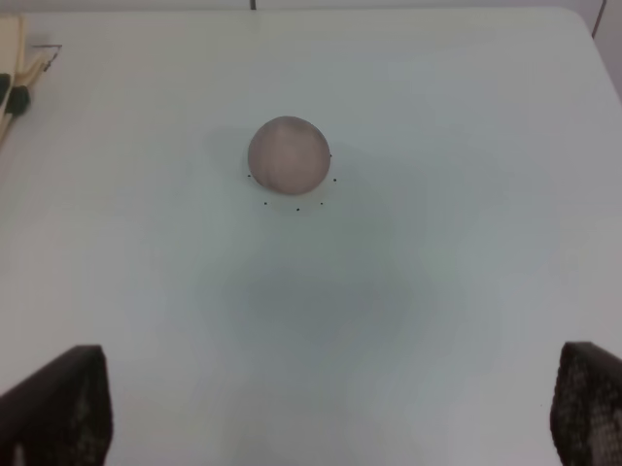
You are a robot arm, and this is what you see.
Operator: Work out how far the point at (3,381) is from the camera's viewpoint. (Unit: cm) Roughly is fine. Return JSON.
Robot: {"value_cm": 40}
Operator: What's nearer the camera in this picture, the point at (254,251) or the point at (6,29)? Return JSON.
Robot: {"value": "point at (254,251)"}
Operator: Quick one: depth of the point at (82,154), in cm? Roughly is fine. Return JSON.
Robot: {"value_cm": 55}
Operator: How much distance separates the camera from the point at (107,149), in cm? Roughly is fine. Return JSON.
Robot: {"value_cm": 55}
